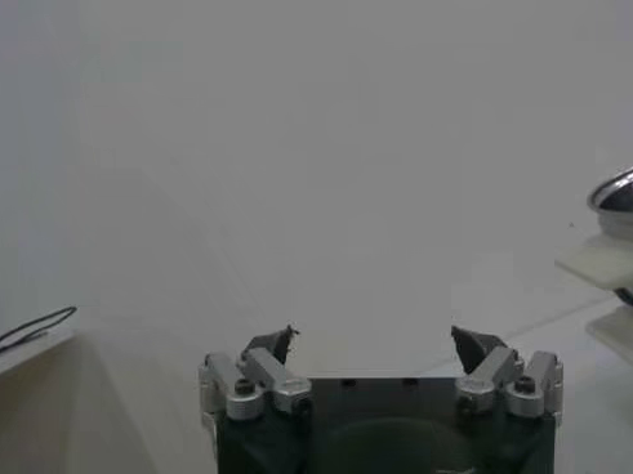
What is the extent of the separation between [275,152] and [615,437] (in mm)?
516

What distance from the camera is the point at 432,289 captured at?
2.073 feet

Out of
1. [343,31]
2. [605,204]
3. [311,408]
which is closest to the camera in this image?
[311,408]

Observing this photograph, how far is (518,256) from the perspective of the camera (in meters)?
0.62

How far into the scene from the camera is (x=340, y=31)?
22.95 inches

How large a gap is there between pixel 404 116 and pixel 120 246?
45.6 cm

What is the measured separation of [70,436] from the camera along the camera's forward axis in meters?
0.71

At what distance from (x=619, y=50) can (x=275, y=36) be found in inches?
19.06

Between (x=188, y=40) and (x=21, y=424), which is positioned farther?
(x=21, y=424)

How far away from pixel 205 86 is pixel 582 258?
20.42 inches

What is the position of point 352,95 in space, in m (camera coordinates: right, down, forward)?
(0.052, -0.198, 0.595)

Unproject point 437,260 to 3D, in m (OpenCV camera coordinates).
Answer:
(0.182, 0.036, 0.624)

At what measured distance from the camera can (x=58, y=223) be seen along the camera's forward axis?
2.133 ft

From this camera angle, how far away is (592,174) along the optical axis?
59.2 centimetres

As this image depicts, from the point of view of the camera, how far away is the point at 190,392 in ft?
2.24

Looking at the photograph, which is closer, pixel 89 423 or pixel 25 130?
pixel 25 130

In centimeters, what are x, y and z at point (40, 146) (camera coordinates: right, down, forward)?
(-39.2, -12.9, 63.4)

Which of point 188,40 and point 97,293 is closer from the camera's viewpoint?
point 188,40

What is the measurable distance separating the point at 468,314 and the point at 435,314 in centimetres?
5.2

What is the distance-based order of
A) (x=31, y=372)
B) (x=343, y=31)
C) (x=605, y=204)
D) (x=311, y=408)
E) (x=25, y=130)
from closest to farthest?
(x=311, y=408), (x=605, y=204), (x=343, y=31), (x=25, y=130), (x=31, y=372)

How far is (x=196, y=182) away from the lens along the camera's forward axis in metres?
0.63

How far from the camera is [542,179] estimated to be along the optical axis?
59.7 cm

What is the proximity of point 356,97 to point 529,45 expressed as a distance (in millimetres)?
252
